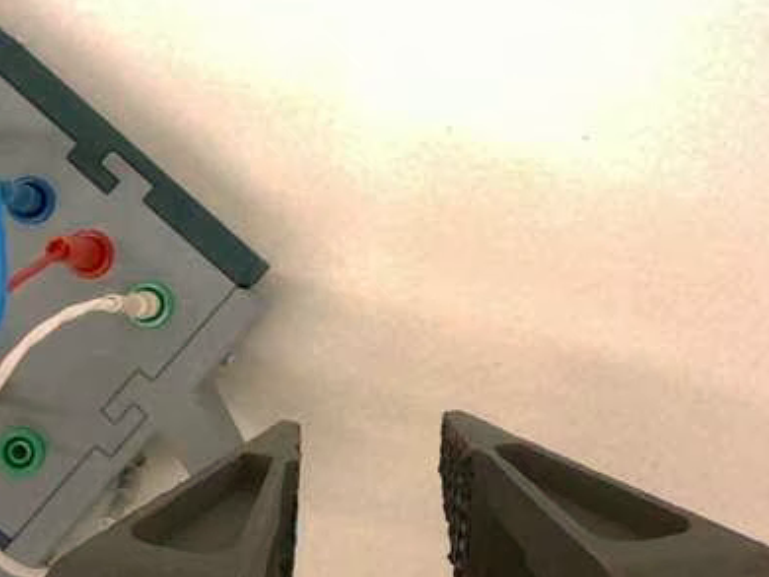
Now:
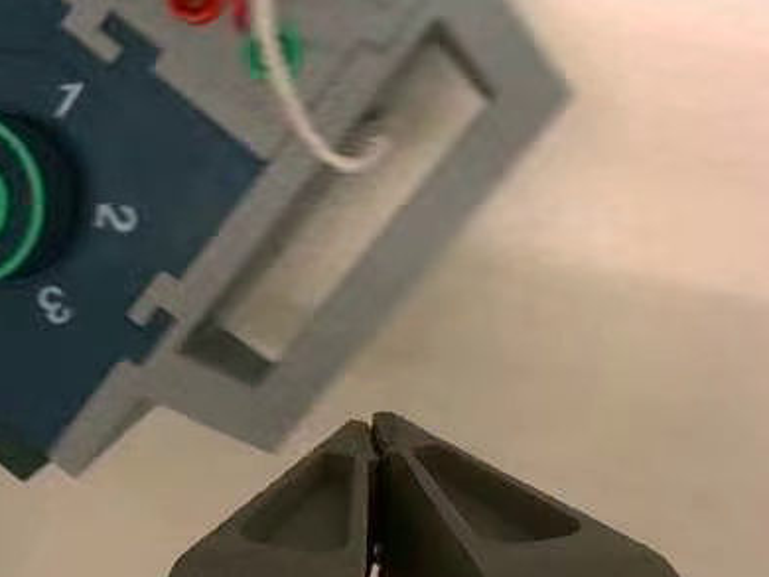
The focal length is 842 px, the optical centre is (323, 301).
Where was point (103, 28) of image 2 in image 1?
out of view
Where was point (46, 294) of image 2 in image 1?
out of view
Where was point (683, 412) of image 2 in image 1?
out of view
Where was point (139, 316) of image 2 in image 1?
out of view
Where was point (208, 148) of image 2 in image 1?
out of view
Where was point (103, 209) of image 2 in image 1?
out of view
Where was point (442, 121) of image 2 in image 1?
hidden
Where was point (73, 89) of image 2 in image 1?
out of view
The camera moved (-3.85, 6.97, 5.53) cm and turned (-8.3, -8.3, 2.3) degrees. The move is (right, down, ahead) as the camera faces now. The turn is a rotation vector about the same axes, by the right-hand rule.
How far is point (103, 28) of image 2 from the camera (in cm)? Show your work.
Match in image 1: out of view, so can't triangulate
Estimated depth ≈ 20.6 cm
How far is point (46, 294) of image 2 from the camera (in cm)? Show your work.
Match in image 1: out of view, so can't triangulate
Estimated depth ≈ 21.8 cm
